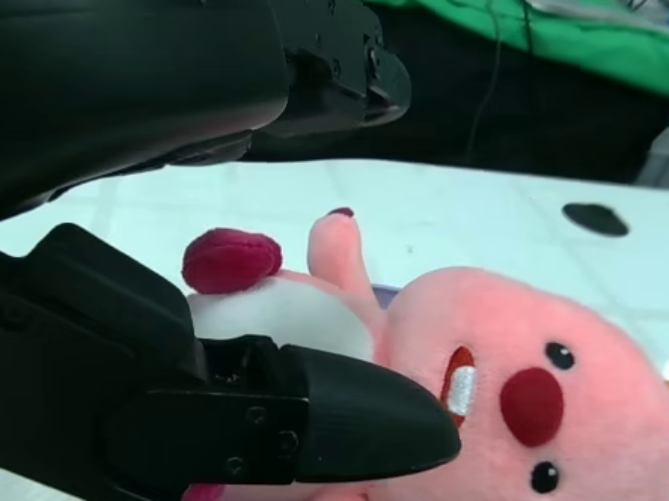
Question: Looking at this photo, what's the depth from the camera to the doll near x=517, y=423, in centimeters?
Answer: 18.4 cm.

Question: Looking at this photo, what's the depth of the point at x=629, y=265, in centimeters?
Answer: 49.6 cm.

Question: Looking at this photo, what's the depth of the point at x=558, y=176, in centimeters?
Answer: 91.6 cm.

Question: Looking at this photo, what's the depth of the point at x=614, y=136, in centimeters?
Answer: 89.2 cm.

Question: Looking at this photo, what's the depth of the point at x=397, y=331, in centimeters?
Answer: 20.2 cm.

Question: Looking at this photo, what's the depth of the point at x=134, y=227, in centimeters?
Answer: 39.4 cm.

